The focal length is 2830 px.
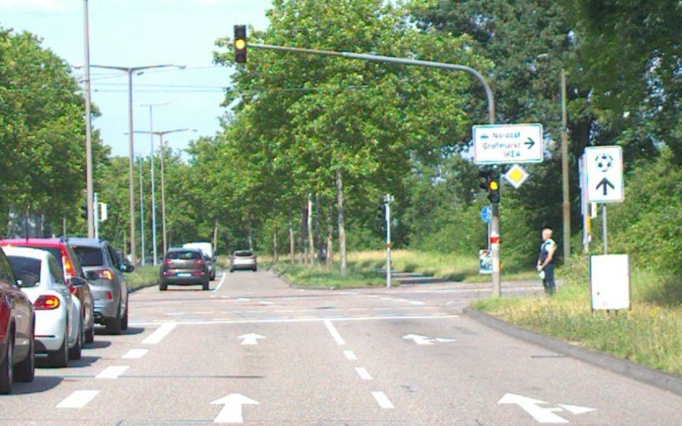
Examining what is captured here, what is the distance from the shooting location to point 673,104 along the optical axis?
46.8 m

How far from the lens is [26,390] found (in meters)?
28.5

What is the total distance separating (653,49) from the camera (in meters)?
46.4

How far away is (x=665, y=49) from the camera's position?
152ft

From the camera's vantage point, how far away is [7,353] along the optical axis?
28.0 meters
